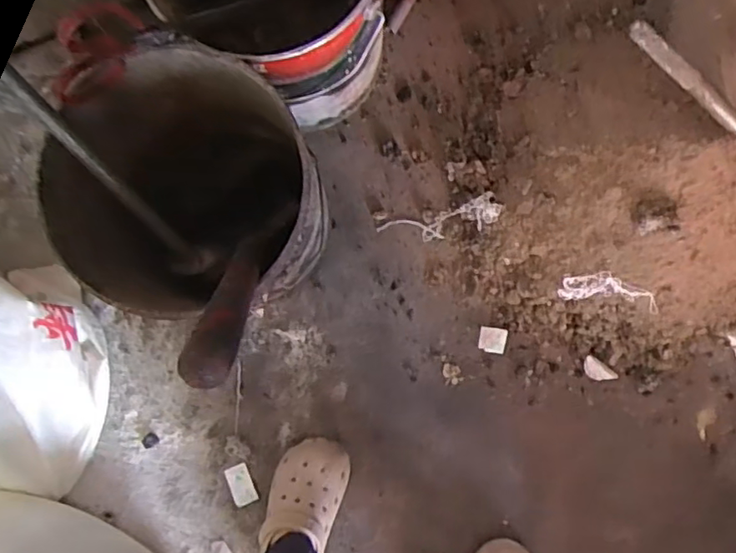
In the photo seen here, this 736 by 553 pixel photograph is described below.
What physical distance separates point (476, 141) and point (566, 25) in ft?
0.854

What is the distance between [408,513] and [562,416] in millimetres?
308

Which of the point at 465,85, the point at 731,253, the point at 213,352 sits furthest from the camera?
the point at 465,85

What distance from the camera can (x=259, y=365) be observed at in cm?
100.8

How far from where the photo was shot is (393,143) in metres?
1.002

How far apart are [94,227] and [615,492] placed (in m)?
0.886

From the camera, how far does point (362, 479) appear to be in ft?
3.284

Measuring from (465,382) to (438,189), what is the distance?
32.7cm

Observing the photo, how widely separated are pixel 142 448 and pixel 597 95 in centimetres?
93.3

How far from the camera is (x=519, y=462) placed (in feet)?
3.211

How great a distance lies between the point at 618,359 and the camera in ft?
3.179

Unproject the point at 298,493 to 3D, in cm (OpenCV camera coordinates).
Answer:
(-11.0, 34.3, 93.5)

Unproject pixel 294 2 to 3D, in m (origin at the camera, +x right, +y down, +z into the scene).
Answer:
(-0.125, -0.468, 1.012)

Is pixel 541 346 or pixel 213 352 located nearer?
pixel 213 352

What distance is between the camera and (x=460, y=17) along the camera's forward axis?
1.011 metres

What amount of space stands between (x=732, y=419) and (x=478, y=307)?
451 mm

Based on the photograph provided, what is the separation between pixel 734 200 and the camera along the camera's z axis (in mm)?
848

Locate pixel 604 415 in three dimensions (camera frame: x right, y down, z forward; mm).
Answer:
(392, 230, 978)

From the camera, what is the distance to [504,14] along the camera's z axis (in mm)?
1012

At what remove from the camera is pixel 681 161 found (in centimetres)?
80.6

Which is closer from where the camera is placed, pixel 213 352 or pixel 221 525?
pixel 213 352

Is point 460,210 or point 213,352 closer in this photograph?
point 213,352

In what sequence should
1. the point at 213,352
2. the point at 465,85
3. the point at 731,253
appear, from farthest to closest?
1. the point at 465,85
2. the point at 731,253
3. the point at 213,352
